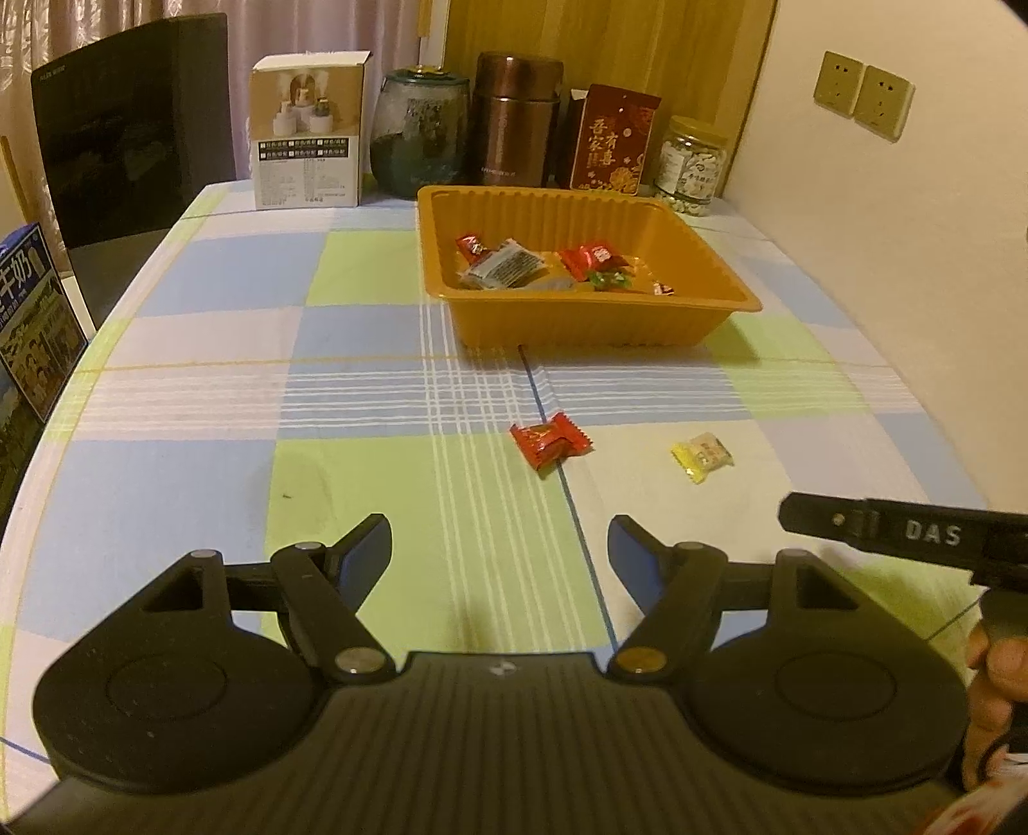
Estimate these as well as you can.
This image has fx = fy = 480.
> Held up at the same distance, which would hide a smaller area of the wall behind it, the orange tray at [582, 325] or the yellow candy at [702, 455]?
the yellow candy
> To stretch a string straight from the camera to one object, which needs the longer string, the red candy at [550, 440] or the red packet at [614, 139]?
the red packet
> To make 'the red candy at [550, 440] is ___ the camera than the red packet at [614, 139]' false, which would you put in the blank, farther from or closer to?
farther from
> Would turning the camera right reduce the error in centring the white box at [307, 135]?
no
